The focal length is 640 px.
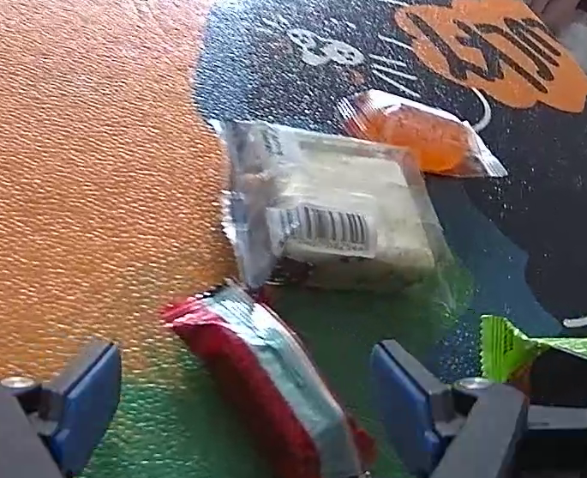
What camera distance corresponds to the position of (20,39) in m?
0.246

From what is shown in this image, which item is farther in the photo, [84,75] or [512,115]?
[512,115]

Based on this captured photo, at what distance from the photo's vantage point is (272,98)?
0.892ft

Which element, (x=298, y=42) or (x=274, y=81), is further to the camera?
(x=298, y=42)

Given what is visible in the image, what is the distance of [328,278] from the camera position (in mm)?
203

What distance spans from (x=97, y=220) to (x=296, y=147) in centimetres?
7.1

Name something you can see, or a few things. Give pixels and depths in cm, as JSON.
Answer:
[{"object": "red bar", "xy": [269, 396], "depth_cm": 16.4}, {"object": "orange jelly", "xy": [415, 135], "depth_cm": 25.6}]

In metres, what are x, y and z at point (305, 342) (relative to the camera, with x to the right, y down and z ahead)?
(0.004, 0.033, 0.201)

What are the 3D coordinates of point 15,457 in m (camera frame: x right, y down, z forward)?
(-0.036, 0.029, 0.075)

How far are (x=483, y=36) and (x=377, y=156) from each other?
200mm

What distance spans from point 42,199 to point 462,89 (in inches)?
8.88

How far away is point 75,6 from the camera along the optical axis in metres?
0.271

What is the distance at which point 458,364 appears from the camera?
21.5cm

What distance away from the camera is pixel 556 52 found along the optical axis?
0.407 meters

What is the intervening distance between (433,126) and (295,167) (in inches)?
3.22

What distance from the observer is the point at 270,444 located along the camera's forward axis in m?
0.167

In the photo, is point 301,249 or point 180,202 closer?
point 301,249

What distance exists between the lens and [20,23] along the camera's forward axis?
0.827ft
